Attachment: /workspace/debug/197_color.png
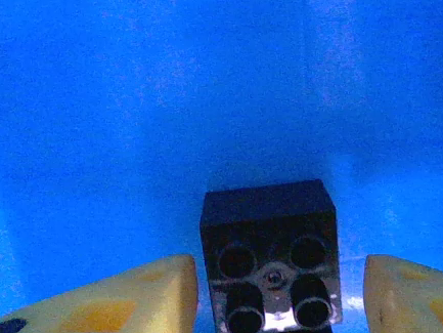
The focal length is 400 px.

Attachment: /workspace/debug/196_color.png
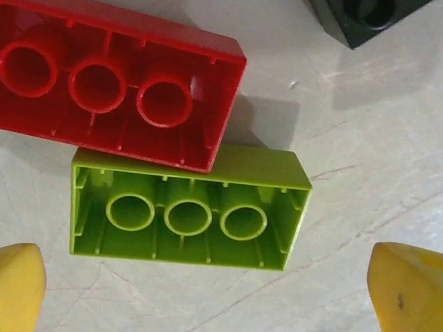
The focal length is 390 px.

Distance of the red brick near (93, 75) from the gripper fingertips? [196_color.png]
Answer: 2.1 inches.
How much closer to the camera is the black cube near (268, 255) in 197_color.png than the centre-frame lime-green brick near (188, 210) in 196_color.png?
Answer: 0.9 inches.
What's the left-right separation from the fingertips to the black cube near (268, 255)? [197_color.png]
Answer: Left by 0.1 inches.
